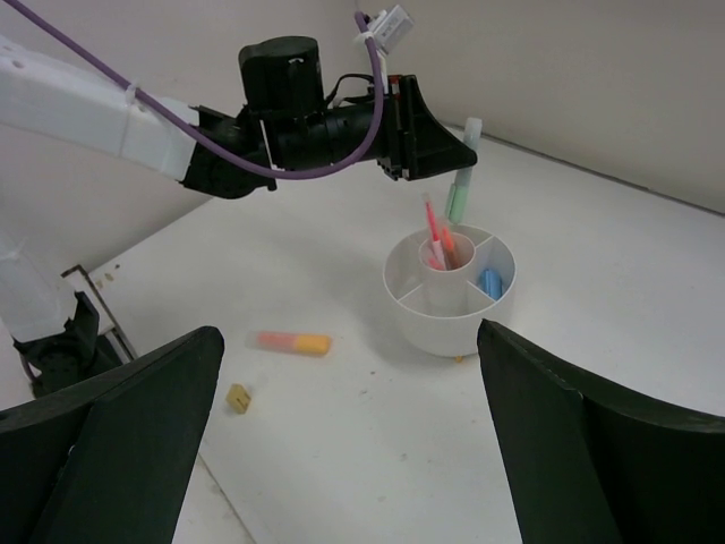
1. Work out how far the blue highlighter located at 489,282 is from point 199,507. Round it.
Estimated: 40 centimetres.
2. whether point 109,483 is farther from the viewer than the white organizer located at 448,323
no
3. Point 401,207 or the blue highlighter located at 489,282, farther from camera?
It's point 401,207.
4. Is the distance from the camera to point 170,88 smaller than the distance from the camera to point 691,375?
no
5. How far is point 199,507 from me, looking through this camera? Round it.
It's 46 centimetres away.
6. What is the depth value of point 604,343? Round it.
51 centimetres.
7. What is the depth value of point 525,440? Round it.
That's 11 centimetres.
